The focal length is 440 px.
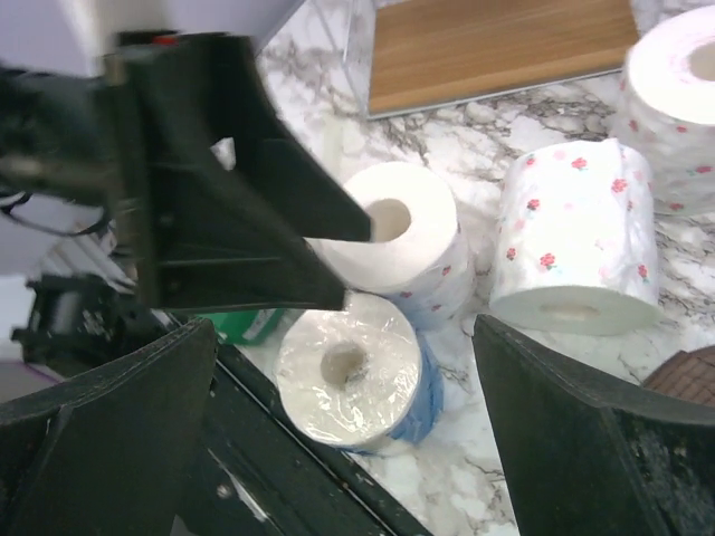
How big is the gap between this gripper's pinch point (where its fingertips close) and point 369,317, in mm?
167

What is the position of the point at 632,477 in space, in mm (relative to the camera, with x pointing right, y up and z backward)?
(38, -29, -61)

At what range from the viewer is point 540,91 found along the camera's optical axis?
0.471 meters

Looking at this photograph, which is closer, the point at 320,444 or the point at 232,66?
the point at 232,66

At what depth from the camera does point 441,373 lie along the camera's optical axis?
1.263 feet

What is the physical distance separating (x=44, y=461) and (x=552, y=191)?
1.033 ft

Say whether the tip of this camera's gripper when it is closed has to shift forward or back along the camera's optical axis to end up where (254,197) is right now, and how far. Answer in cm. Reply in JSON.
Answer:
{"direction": "forward", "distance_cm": 2.3}

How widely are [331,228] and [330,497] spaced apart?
256 mm

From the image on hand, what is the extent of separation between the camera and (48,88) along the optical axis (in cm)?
17.8

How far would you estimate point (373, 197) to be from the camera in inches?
13.55

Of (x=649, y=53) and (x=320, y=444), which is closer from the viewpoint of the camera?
(x=649, y=53)

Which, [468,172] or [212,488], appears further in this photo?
[468,172]

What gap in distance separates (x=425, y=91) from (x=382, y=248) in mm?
277

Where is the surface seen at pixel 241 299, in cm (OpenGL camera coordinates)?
(-5.1, -1.3, -19.0)

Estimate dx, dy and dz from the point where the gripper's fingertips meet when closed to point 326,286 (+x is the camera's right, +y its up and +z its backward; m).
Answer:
(-0.008, 0.013, -0.041)

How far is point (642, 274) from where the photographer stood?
0.919 feet

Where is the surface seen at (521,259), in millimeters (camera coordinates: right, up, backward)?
(112, 8, -305)

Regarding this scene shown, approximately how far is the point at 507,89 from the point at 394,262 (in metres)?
0.291

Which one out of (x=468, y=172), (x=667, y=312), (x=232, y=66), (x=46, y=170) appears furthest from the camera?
(x=468, y=172)

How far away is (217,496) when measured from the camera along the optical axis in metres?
0.405

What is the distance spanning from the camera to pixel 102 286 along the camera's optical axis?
412mm

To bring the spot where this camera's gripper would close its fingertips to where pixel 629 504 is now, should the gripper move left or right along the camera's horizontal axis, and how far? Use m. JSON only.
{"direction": "right", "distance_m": 0.046}

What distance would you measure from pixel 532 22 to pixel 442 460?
48.0 centimetres

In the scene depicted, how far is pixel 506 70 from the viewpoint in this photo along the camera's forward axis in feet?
1.581

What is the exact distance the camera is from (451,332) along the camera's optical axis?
0.397 metres

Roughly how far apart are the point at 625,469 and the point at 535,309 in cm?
28.0

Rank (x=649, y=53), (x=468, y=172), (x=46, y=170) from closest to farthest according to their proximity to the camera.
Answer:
(x=46, y=170) → (x=649, y=53) → (x=468, y=172)
